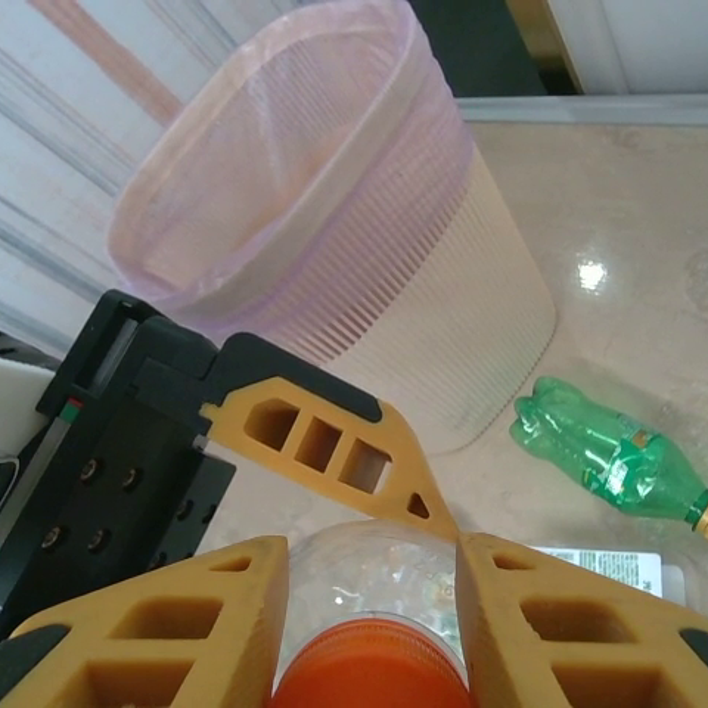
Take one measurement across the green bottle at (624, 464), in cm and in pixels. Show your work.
Actual size ~ 5.7 cm
Edge pixels: (604, 498), (648, 428)
Size in the image = sqrt((648 - 604)**2 + (498 - 428)**2) = 83 px
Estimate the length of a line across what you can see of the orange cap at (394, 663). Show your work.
Actual size ~ 2.2 cm
Edge pixels: (292, 663), (452, 663)
Size in the image = 452 - 292 = 160 px
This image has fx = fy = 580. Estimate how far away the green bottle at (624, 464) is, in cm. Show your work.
Depth = focal length * actual size / size in the image = 580 * 5.7 / 83 = 39.8 cm
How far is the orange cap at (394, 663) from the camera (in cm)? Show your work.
Depth = focal length * actual size / size in the image = 580 * 2.2 / 160 = 8.0 cm
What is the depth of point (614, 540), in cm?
42.0
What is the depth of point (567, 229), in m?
0.583
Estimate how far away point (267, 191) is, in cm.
53.4
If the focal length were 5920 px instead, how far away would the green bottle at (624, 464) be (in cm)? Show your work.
Depth = focal length * actual size / size in the image = 5920 * 5.7 / 83 = 406.6 cm
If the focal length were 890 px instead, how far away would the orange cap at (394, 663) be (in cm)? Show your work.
Depth = focal length * actual size / size in the image = 890 * 2.2 / 160 = 12.2 cm
